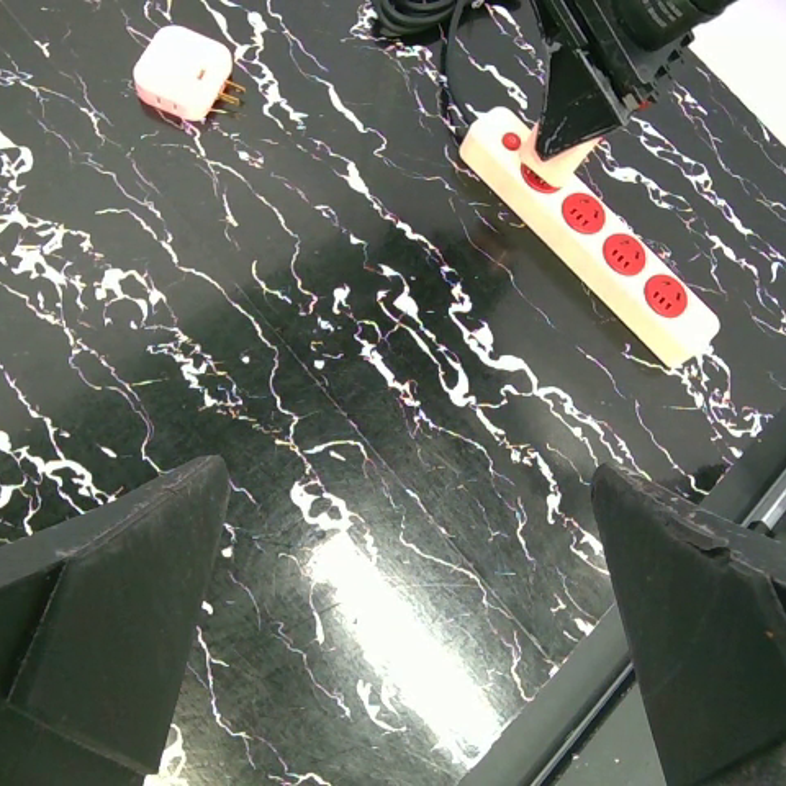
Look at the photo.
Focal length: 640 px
Question: If the picture were mirrored top-to-bottom, would the small cube at pixel (x=180, y=72) then sit nearer the top edge than the white power strip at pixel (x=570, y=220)?
Answer: No

Question: To drag the white power strip away from the centre of the photo, which way should it be pulled, right or left?
Answer: Right

Question: If I poke the white power strip on its right side, will it slide toward the centre of the photo?
Answer: Yes

Question: If the photo were flipped vertically, which side would the small cube at pixel (x=180, y=72) be on, left or right?
Answer: Left

Question: To slide the small cube at pixel (x=180, y=72) toward the centre of the photo, which side of it should you push on, left or right?
Answer: Left

